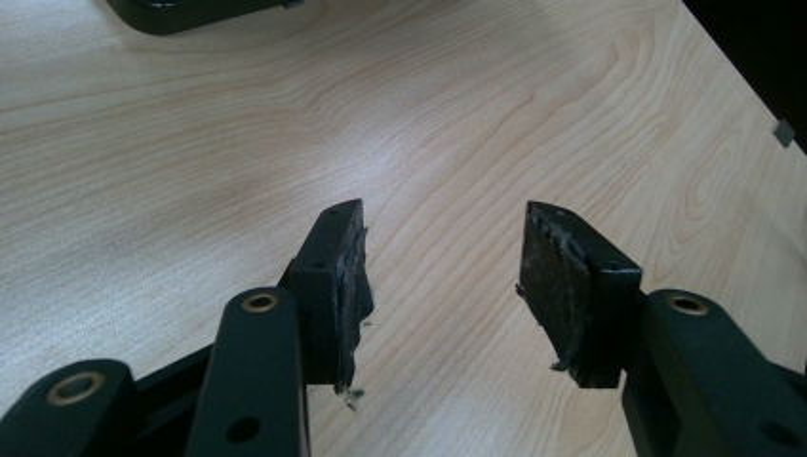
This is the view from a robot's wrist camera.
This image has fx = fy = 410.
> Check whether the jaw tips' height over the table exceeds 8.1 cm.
nope
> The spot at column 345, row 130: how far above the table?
Its height is 0.0 cm.
